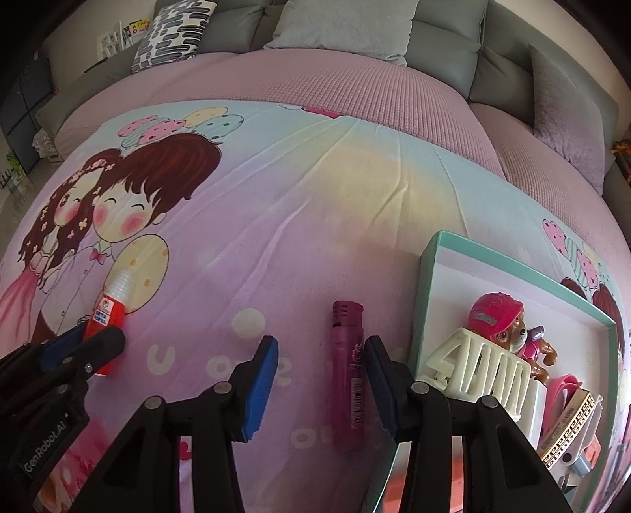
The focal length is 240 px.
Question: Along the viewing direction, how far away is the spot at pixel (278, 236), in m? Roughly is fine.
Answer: 0.16 m.

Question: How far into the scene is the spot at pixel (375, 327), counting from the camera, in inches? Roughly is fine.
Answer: 5 in.

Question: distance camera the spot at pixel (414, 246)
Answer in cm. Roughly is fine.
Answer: 16 cm.

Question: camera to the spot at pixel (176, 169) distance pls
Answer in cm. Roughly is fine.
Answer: 18 cm.

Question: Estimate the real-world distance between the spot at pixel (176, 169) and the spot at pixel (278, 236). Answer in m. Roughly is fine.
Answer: 0.13 m.

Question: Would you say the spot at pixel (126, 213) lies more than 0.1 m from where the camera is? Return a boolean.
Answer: True

